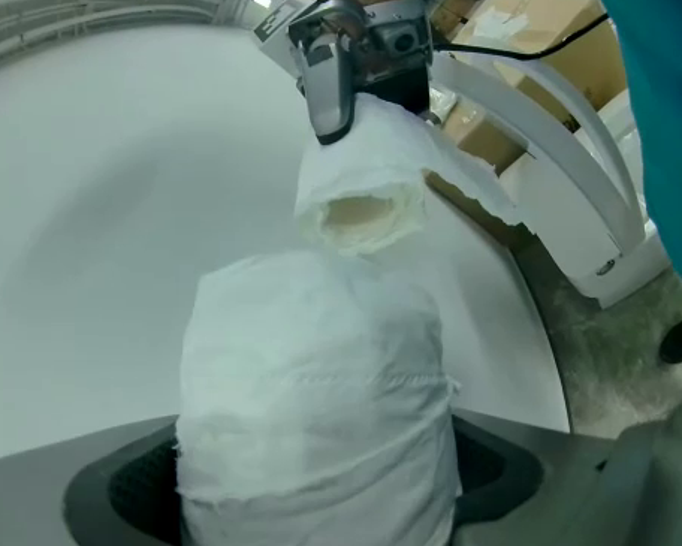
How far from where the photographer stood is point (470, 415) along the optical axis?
8.2 centimetres

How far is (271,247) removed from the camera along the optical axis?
0.251 meters

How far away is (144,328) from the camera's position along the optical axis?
13.6 cm

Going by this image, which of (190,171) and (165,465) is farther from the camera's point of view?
(190,171)

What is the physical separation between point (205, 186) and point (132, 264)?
0.142 metres

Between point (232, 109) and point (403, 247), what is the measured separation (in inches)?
18.36

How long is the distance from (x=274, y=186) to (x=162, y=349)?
0.268 m

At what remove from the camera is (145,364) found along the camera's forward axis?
123mm

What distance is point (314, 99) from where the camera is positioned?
135 millimetres

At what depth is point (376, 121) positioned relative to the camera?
12.9cm

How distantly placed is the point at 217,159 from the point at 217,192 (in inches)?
3.25

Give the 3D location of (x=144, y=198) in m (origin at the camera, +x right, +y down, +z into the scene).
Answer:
(-0.216, -0.092, 0.198)

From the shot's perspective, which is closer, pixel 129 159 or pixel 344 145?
pixel 344 145

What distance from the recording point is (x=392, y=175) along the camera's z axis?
115 mm

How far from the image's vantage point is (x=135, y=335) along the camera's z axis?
129mm

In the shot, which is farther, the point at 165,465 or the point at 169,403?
the point at 169,403

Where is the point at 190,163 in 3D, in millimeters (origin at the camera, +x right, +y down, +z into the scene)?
(-203, -159, 264)
